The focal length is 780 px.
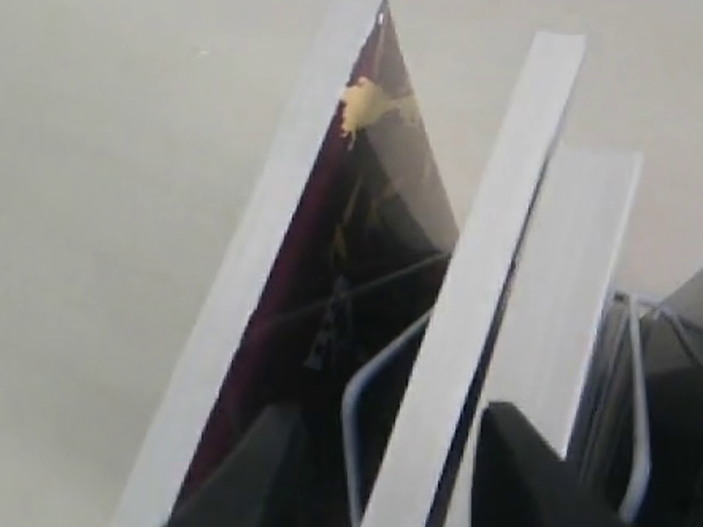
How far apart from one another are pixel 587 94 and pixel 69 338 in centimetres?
29.5

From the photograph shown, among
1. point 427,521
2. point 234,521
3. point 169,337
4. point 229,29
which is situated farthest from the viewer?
point 229,29

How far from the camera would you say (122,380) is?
39.6 cm

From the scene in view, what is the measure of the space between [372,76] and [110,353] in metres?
0.266

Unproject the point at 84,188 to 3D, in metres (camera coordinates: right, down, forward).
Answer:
(-0.145, -0.041, 0.440)

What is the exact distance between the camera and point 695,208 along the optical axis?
368 mm

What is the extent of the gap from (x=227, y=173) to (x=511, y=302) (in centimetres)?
28.6

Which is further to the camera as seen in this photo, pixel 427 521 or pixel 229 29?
pixel 229 29

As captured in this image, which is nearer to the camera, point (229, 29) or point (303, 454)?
point (303, 454)

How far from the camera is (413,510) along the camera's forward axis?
0.141 meters

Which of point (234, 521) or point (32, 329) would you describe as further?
point (32, 329)

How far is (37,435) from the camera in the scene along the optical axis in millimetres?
396

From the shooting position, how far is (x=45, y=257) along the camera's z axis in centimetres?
42.9

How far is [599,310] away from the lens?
0.155 meters

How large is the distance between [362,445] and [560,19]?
315mm

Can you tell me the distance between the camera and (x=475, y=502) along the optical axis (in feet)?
0.354

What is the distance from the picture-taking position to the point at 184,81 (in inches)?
17.78

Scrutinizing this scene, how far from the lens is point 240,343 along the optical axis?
0.159 metres

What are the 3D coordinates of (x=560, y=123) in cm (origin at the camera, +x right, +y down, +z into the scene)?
(4.5, -3.0, 16.7)

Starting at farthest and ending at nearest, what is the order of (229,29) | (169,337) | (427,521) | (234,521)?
(229,29) → (169,337) → (427,521) → (234,521)

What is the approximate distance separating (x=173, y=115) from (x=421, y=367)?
0.332 meters

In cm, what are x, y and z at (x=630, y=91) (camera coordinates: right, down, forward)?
(14.4, -8.9, 39.6)

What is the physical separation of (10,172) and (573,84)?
372mm
